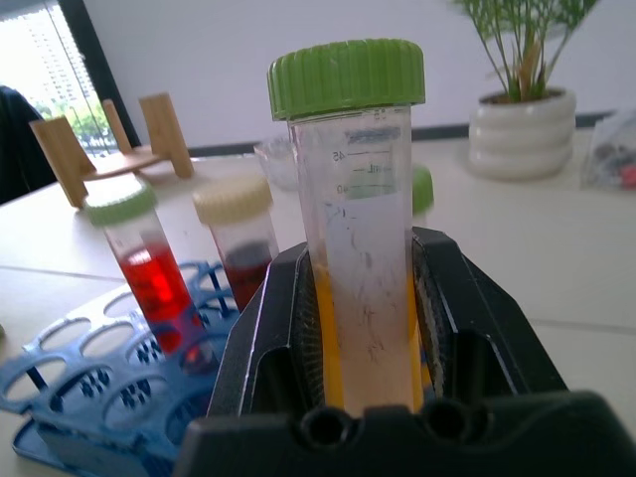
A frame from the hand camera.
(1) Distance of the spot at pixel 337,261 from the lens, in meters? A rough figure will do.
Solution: That's 0.09 meters.
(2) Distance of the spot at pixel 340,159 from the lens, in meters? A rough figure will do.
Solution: That's 0.08 meters.
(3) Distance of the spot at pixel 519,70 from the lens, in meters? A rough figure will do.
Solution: That's 0.38 meters.
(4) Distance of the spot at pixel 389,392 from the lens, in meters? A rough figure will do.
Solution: That's 0.10 meters.
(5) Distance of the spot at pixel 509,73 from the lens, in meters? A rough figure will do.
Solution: That's 0.39 meters.
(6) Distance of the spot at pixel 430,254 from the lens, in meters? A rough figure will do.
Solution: That's 0.08 meters.
